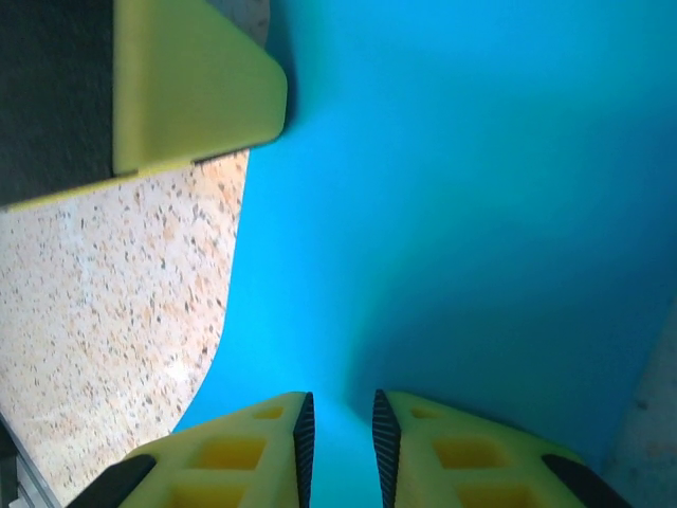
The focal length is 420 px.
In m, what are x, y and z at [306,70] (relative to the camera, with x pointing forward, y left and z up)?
(0.092, 0.008, 0.042)

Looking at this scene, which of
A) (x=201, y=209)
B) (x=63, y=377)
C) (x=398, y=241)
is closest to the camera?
(x=398, y=241)

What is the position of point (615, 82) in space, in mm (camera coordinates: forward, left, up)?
(60, -40, 26)

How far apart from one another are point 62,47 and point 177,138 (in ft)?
0.064

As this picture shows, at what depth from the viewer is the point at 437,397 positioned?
8.6 centimetres

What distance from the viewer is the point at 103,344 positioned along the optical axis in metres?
0.176

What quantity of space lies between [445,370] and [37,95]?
8.4 cm

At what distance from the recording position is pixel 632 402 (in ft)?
0.214

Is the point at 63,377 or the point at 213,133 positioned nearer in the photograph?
the point at 213,133

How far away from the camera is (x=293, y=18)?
9.2cm

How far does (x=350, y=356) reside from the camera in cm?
9.8

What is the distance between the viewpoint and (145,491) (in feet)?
0.176

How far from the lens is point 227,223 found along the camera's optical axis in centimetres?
11.6

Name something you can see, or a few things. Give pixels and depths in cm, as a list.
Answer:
- thin teal-blue paper sheet (455, 212): 7.7 cm

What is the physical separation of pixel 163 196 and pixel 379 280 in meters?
0.082

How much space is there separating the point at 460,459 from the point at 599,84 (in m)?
0.064

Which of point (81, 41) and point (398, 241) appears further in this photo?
point (398, 241)

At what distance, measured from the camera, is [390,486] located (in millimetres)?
79
